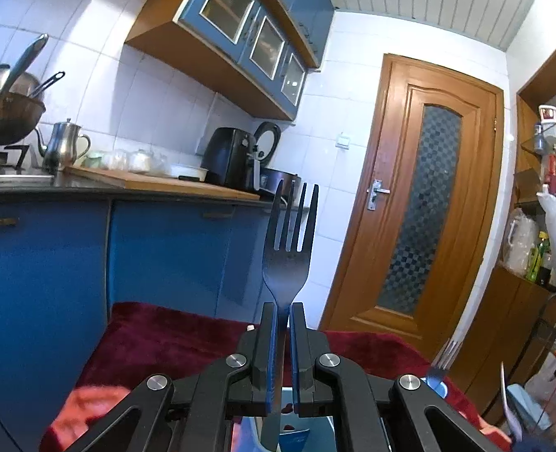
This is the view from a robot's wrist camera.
Q1. Report the depth value at the black appliance seen at x=228, y=159. (Unit: cm) Roughly is fine. Say it as you would aloud.
A1. one hundred nine centimetres

Q2. Which is nearer in depth, the wooden door seen at x=419, y=208 or the silver fork seen at x=442, y=359?
A2. the silver fork

Q3. Say the depth of the spot at pixel x=222, y=117. (Unit: cm) Roughly is fine. Say it as you would aloud.
A3. one hundred thirty-seven centimetres

Q4. Which is nearer in depth, the spot at pixel x=253, y=227 or the spot at pixel x=403, y=93?
A4. the spot at pixel x=253, y=227

Q5. When you look at this photo, can you tell me which of the two, the spot at pixel x=419, y=379 or the spot at pixel x=221, y=323, is positioned farther away from the camera that took it?
A5. the spot at pixel x=221, y=323

Q6. Checking: how far is the spot at pixel x=180, y=299 from my camera right now? (Unit: cm) Roughly is fine. Say it as you would aloud.
A6. seventy centimetres

Q7. Where along the depth axis is the spot at pixel x=170, y=255, counting from the camera? (Unit: cm) Roughly is fine. Say it as you would aloud.
A7. sixty-two centimetres

